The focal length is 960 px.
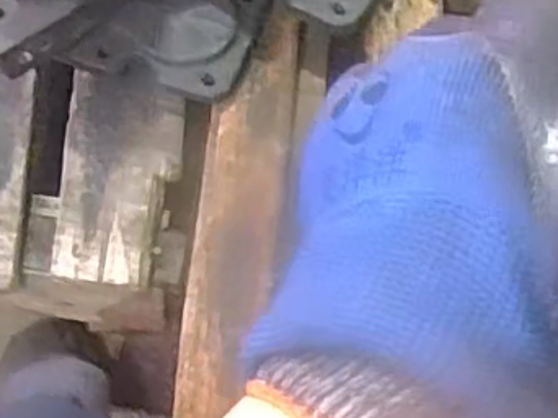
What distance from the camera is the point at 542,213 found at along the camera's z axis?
210 millimetres

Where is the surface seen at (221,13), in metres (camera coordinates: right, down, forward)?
(-0.040, -0.137, 0.669)

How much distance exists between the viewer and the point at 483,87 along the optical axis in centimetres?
22.2

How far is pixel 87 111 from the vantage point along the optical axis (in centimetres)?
66.4

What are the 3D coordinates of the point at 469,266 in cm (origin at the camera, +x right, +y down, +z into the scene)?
(4.0, 1.2, 21.2)

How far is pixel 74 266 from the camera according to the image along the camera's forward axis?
633 millimetres

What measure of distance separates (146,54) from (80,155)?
0.084 m

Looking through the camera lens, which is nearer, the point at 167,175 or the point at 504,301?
the point at 504,301

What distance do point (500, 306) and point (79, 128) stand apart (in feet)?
1.625

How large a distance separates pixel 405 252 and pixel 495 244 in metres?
0.019

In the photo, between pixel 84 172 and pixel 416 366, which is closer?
pixel 416 366

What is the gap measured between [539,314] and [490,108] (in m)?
0.046

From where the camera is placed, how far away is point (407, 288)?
216 millimetres

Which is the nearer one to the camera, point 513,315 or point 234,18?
point 513,315

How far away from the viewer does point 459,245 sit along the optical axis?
0.214 meters

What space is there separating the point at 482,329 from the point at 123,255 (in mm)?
452

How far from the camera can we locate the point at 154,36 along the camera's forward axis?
0.662 meters

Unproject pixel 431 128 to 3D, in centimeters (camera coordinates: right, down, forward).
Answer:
(3.5, -1.9, 22.6)

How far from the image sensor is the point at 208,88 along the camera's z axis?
66.8 cm

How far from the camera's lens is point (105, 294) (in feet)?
2.111

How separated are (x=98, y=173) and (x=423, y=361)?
0.473 metres
